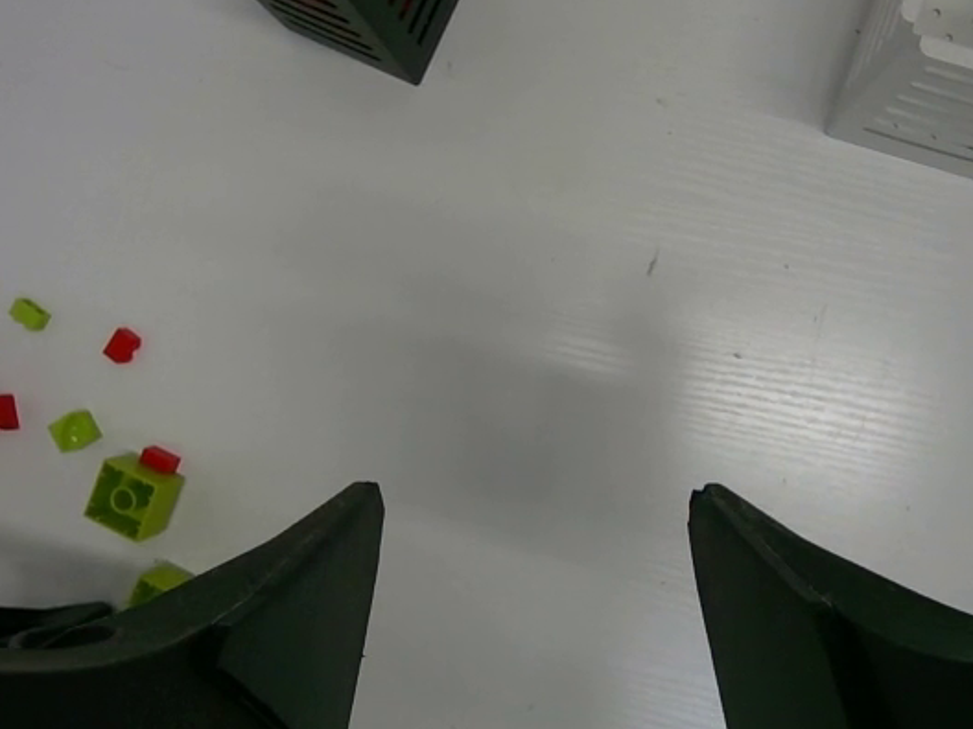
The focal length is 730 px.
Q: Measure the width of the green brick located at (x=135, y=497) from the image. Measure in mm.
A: About 37 millimetres.
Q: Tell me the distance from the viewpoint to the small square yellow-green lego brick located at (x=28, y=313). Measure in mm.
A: About 368 millimetres.
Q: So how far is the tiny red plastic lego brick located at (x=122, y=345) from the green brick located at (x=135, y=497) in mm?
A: About 78 millimetres.
